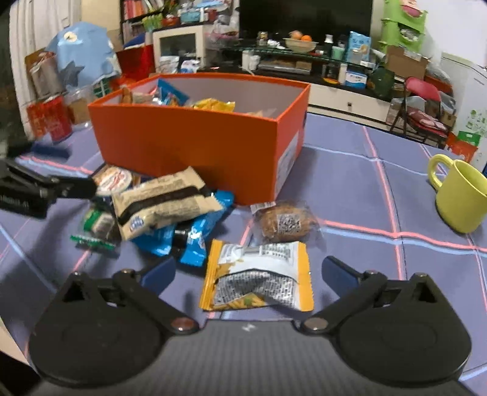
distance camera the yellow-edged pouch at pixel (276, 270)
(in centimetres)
roughly 15.4cm

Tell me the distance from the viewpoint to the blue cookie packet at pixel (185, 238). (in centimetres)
roughly 18.1cm

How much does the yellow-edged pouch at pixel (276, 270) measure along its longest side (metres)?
roughly 0.080m

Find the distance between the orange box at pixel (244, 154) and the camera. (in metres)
roughly 0.200m

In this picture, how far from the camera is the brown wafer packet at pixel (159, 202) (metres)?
roughly 0.180m

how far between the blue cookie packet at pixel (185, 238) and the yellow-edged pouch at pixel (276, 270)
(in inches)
roughly 3.1in

